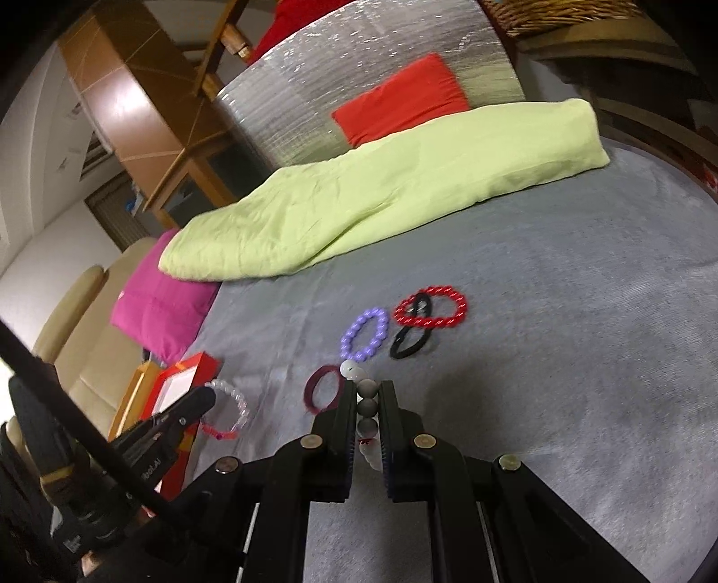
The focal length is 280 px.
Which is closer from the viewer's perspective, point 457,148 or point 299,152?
point 457,148

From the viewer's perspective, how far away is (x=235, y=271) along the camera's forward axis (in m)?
0.485

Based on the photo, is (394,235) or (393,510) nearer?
(393,510)

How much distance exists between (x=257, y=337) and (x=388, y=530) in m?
0.325

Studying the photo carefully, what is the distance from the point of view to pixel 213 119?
78.7 cm

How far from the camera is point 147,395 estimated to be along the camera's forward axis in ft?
1.476

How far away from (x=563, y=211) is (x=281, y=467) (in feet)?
1.114

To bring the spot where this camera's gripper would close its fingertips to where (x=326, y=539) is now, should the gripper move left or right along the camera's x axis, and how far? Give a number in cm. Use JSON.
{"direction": "left", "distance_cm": 2.8}

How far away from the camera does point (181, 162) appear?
0.730 m

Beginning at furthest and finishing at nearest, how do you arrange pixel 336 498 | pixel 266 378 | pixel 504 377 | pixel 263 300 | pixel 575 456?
pixel 263 300, pixel 266 378, pixel 504 377, pixel 575 456, pixel 336 498

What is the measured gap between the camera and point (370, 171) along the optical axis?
1.314ft

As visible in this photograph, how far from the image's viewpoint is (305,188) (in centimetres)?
49.4

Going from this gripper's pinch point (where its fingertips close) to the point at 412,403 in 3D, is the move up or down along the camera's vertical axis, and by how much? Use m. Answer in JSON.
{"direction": "down", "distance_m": 0.028}

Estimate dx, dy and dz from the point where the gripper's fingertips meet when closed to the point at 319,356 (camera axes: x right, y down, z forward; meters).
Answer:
(-0.048, 0.006, 0.156)

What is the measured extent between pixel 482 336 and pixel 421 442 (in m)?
0.149

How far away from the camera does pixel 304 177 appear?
0.568m

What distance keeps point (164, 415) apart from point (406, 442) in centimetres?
17.7

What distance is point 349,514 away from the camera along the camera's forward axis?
0.503ft

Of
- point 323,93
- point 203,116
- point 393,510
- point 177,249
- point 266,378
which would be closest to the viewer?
point 393,510

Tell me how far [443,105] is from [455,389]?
2.515 feet

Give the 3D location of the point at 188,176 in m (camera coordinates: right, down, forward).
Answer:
(-0.658, -0.521, 0.783)

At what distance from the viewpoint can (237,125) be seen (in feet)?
2.646

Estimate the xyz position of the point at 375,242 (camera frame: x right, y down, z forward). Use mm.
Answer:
(17, -107, 392)

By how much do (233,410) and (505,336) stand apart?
0.312 meters

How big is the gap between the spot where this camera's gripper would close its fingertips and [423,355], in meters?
0.100

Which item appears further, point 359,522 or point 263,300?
point 263,300

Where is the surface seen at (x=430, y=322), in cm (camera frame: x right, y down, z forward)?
(5.5, 0.6, 22.5)
